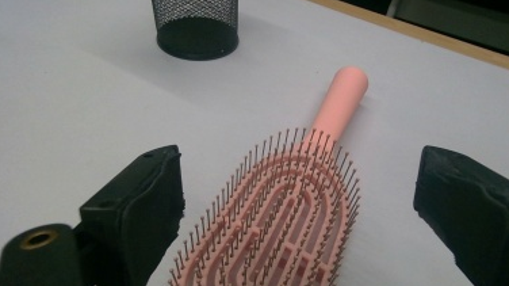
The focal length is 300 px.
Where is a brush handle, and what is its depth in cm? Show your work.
Location: (349, 84)
Edge pixels: (326, 96), (354, 109)
Size in pixels = √((354 − 326)² + (109 − 96)²) = 31 px
True size ≈ 2.4 cm
Depth = focal length × true size ÷ size in pixels = 300 × 2.4 ÷ 31 = 23.2 cm
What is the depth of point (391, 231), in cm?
17.8
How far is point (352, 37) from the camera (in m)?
0.36
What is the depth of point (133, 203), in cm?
6.6
